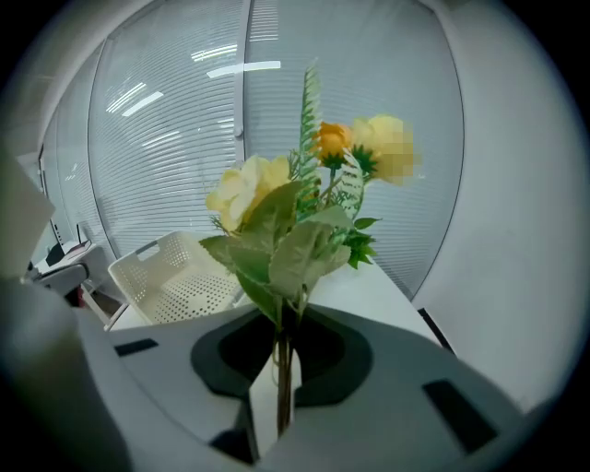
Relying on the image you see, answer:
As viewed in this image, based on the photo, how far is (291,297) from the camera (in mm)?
80

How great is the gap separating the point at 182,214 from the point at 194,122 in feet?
1.20

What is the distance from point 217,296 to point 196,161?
0.47 metres

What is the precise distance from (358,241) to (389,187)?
319 millimetres

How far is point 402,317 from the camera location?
24.8 cm

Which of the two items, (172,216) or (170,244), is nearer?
(170,244)

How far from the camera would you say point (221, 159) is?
422mm

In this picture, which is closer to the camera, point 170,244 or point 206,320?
point 206,320

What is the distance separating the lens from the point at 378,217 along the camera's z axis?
1.702 ft

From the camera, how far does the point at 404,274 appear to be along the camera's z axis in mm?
663

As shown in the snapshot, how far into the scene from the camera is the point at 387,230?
0.55 m

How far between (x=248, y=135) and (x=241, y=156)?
0.08 meters

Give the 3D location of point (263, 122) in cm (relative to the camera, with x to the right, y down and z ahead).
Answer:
(-9.4, -36.9, 37.7)

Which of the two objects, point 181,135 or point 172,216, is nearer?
point 181,135

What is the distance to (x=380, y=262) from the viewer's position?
0.62 m

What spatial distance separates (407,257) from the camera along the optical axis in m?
0.61

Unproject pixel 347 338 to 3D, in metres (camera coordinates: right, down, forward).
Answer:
(0.026, 0.050, 0.055)

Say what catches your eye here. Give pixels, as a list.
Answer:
- stems [283, 370]
